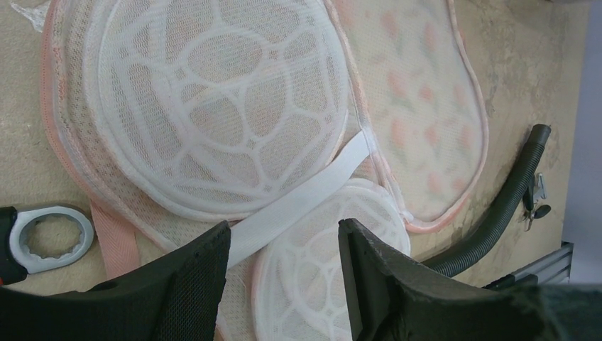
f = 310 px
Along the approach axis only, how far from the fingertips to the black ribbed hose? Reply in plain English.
Estimated 3.3 inches.
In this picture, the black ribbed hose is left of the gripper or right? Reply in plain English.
It's right for the black ribbed hose.
